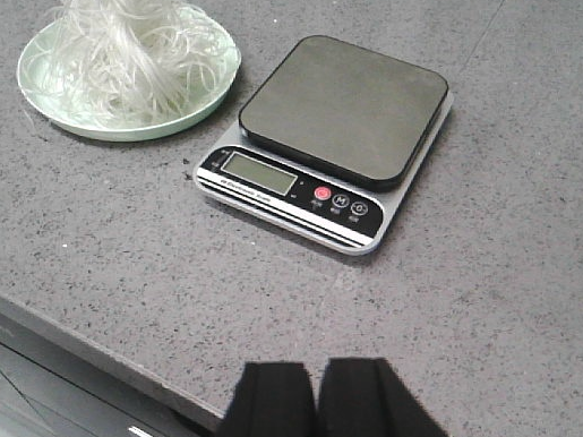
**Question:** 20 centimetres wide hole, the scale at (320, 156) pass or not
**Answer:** yes

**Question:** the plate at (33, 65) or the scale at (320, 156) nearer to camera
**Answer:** the scale

